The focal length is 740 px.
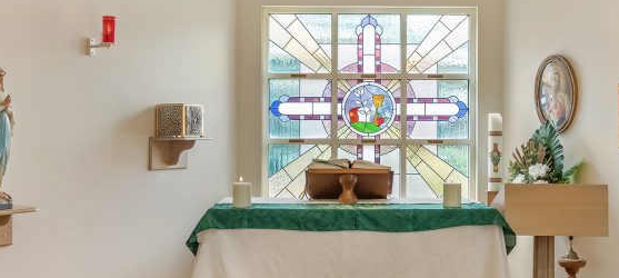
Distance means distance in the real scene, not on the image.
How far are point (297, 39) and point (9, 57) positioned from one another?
2.75 metres

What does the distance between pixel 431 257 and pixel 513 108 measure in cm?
254

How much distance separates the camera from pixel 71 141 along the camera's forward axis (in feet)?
14.0

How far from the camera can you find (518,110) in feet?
18.9

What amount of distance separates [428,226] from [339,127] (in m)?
2.52

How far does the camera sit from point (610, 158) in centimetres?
480

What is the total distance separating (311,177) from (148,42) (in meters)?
1.69

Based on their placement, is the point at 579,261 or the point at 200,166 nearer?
the point at 579,261

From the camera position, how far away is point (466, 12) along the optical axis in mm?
6028

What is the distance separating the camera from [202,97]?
556 cm

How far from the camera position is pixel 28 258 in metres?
3.91

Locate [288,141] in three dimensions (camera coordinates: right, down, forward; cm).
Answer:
(-17, 2, 609)

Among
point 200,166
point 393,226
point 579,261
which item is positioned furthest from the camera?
point 200,166

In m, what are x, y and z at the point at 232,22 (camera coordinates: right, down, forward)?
(-0.61, -0.93, 5.96)

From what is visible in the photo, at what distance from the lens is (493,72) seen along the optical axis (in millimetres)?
5947

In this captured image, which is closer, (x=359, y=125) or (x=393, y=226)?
(x=393, y=226)

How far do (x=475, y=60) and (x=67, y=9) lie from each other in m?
3.28

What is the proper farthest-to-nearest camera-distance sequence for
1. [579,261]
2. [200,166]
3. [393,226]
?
[200,166], [579,261], [393,226]

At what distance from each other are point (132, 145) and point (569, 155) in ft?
9.96

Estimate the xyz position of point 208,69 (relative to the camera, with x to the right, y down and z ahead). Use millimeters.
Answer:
(-765, -527, 5635)

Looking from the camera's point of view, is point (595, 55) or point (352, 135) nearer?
point (595, 55)

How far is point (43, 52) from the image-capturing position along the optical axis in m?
4.02

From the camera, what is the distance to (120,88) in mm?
4696
